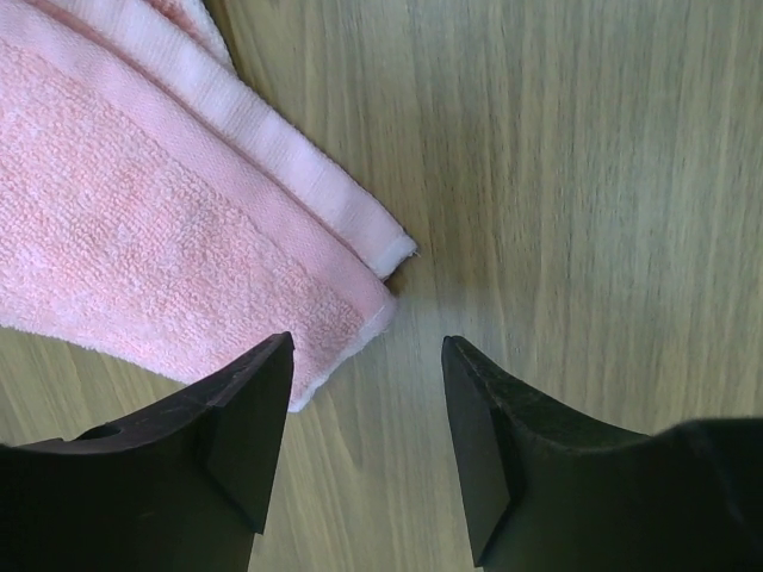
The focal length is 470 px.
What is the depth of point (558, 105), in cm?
14.2
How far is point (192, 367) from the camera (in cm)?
18.3
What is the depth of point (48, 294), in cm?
16.7
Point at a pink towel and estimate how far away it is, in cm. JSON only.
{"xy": [168, 238], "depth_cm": 16.1}
